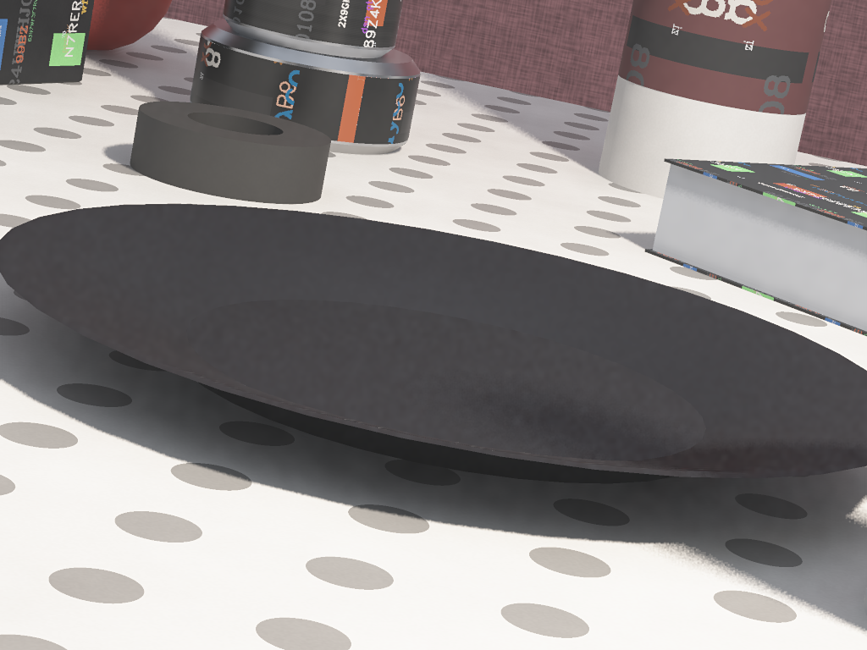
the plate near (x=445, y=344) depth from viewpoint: 61.7 cm
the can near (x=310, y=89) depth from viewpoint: 88.4 cm
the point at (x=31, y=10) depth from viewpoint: 90.5 cm
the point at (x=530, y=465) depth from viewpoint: 51.4 cm
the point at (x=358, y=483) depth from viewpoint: 50.1 cm
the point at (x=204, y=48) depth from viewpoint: 90.7 cm
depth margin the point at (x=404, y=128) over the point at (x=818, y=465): 39.6 cm
